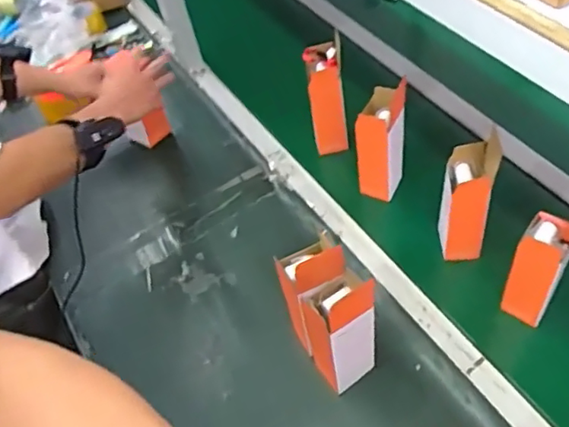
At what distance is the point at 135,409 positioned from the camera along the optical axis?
1.334 feet

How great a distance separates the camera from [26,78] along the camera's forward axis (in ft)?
3.401

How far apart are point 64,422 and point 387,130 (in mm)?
592

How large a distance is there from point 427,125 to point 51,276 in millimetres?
693

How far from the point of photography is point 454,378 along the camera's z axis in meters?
0.763

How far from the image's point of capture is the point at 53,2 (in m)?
1.276

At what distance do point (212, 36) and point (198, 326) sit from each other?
3.356 feet

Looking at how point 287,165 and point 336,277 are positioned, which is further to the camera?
point 287,165

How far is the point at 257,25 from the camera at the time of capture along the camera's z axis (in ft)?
5.099

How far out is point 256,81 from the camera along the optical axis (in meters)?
1.696

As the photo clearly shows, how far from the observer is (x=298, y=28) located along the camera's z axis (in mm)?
1504

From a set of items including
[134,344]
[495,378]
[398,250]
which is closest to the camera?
[495,378]

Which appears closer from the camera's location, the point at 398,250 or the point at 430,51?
the point at 398,250

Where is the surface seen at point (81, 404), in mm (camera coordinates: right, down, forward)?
(-128, 120, 396)

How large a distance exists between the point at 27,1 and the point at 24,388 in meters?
1.366

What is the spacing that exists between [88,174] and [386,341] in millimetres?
643

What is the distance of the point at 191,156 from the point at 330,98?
316 millimetres

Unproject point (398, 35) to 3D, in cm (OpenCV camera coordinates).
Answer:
(30.8, -48.3, 144.3)

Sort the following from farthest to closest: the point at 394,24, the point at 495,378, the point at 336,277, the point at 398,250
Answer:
the point at 394,24 → the point at 398,250 → the point at 495,378 → the point at 336,277

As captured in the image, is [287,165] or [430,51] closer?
[287,165]

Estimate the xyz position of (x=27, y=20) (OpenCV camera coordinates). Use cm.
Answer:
(-61.1, -46.6, 136.2)

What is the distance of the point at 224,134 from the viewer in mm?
1099

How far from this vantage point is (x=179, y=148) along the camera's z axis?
1106 mm
